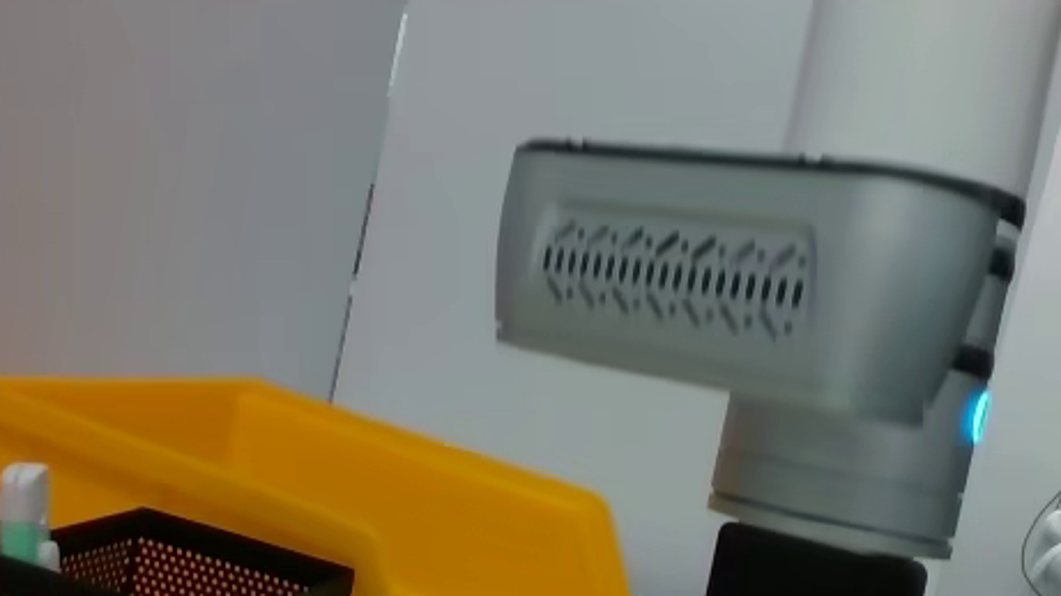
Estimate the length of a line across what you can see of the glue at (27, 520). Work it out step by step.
Actual size ≈ 2.5 cm
Edge pixels: (27, 463), (27, 562)
Size in pixels = 562 − 463 = 99 px
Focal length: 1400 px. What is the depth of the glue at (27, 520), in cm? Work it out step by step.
Depth = focal length × actual size / size in pixels = 1400 × 2.5 / 99 = 35.4 cm
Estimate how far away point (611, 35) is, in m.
0.847
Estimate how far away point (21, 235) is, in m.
0.594
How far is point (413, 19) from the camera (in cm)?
87.2
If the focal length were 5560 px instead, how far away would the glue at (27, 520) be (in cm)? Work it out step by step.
Depth = focal length × actual size / size in pixels = 5560 × 2.5 / 99 = 140.4 cm
